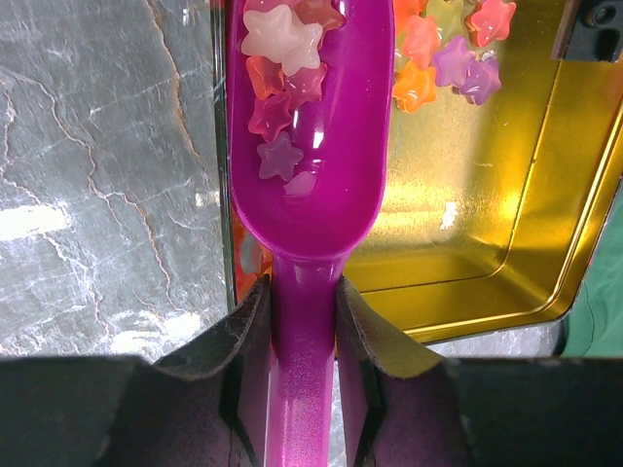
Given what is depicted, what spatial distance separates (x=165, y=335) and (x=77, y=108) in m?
0.11

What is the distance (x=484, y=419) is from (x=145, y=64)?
159 mm

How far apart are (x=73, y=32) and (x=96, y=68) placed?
0.041 ft

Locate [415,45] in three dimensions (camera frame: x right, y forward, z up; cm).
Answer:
(4.6, 16.4, 8.2)

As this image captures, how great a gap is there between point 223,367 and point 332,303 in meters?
0.07

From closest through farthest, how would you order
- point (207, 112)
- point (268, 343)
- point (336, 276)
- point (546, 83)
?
point (268, 343) → point (336, 276) → point (207, 112) → point (546, 83)

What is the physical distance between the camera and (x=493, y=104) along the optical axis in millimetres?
200

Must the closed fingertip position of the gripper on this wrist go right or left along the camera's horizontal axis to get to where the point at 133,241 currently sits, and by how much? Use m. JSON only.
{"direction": "left", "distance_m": 0.076}

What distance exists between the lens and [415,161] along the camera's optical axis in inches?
8.12

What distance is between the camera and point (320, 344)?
13.2cm

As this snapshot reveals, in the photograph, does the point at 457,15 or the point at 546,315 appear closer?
the point at 457,15

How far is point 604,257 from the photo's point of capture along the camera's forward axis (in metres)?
0.31

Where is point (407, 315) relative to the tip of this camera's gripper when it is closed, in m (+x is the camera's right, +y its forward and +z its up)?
(0.052, 0.046, -0.021)

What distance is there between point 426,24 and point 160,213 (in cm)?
14.1

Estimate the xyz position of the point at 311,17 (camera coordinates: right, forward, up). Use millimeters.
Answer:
(0, 123, 71)

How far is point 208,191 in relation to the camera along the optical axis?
6.83 inches

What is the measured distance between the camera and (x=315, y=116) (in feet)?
0.43

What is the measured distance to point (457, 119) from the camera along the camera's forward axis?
201 mm

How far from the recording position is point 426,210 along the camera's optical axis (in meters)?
0.22

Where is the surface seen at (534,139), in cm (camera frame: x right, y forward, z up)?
(12.2, 20.5, 5.2)

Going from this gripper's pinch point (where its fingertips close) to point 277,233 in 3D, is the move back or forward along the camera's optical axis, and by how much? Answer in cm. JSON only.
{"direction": "back", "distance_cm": 1.9}

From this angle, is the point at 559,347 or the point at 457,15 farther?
the point at 559,347

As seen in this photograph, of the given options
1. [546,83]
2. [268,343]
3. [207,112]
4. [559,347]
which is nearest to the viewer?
[268,343]

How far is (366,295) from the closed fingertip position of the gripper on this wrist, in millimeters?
64

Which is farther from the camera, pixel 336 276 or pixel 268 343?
pixel 336 276

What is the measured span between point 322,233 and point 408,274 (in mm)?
106

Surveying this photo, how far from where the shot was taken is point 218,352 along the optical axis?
3.14 inches
